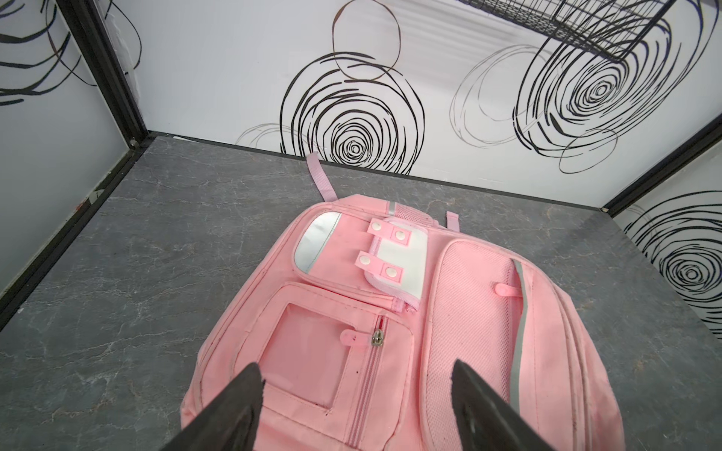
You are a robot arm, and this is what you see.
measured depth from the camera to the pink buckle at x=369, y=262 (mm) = 292
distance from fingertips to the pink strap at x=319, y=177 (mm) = 448
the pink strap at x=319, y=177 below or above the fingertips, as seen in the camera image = above
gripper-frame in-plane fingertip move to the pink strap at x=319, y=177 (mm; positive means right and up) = [-72, -52]
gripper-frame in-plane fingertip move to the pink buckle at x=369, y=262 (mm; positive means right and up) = [16, -74]
